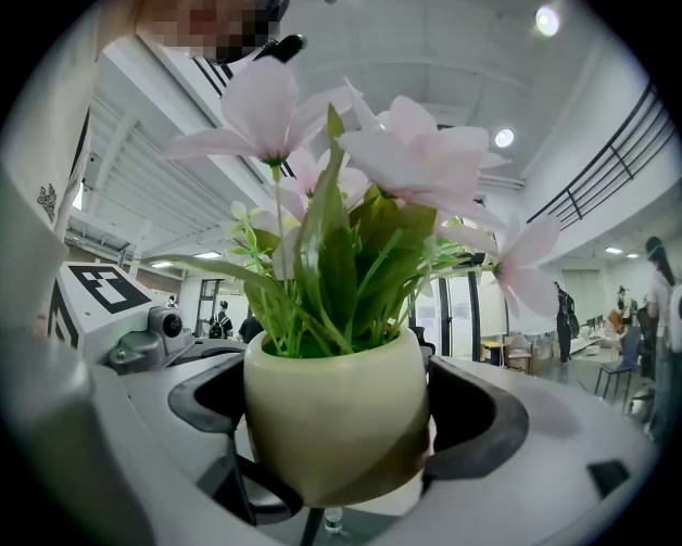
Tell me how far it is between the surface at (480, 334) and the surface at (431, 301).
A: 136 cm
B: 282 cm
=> A
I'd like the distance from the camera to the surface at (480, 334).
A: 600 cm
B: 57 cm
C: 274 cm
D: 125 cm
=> C
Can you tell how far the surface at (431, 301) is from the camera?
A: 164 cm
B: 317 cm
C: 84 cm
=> B
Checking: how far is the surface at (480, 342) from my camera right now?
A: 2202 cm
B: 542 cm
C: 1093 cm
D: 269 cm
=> D
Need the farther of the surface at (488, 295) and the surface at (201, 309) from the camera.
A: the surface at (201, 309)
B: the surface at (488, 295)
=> A
